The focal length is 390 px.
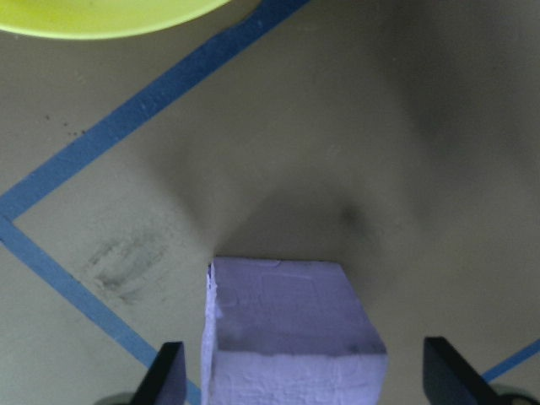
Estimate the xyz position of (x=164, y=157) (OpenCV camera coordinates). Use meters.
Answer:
(-0.043, -0.018, 0.154)

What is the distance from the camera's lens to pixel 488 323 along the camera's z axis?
219 mm

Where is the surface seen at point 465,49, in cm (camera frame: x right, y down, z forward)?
(7.8, -6.2, 15.7)

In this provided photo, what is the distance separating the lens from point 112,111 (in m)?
0.144

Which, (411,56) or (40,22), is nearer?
(40,22)

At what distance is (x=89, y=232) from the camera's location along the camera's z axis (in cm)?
16.0

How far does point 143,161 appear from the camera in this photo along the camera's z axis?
0.502 ft

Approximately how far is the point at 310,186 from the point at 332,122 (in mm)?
29

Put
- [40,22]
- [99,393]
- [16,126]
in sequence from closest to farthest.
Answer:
1. [40,22]
2. [16,126]
3. [99,393]

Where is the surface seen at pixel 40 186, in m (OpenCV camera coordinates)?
(-0.090, -0.006, 0.150)

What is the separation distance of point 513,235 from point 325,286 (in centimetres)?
10.7

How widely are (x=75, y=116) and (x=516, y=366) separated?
27.6 cm

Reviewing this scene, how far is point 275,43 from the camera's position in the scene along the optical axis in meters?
0.145

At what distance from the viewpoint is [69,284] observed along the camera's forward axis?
168 mm

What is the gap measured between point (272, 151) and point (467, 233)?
0.108 metres

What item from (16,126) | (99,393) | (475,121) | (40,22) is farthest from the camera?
(99,393)

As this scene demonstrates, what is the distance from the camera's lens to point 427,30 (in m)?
0.152

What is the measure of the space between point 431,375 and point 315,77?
0.118 meters

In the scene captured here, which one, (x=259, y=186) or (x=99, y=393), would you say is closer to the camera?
(x=259, y=186)

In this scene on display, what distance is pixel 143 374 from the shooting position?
0.193m

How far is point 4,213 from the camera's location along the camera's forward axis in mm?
152

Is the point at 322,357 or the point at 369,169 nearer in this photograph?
the point at 322,357

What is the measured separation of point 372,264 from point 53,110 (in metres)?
0.151
